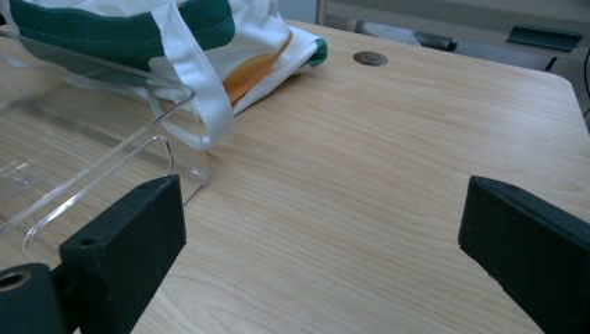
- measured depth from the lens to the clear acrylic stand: 0.281 metres
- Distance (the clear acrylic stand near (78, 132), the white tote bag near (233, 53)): 0.163 metres
